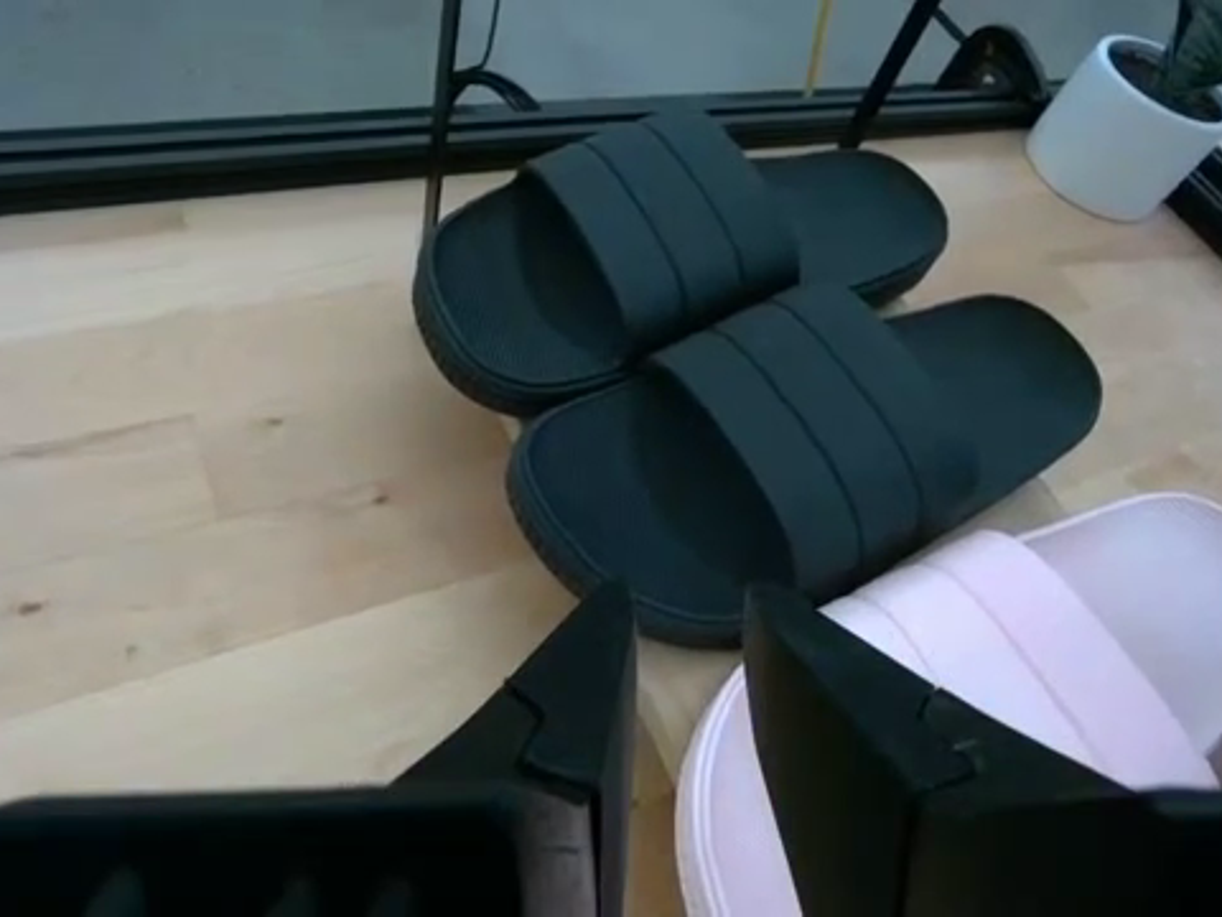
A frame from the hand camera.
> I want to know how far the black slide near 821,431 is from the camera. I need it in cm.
Roughly 23.8 centimetres from the viewpoint.
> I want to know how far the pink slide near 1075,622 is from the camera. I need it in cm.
Roughly 21.5 centimetres from the viewpoint.
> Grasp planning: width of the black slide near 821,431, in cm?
8.8 centimetres wide.
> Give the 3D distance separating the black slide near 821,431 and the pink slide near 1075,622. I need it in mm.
Around 83 millimetres.
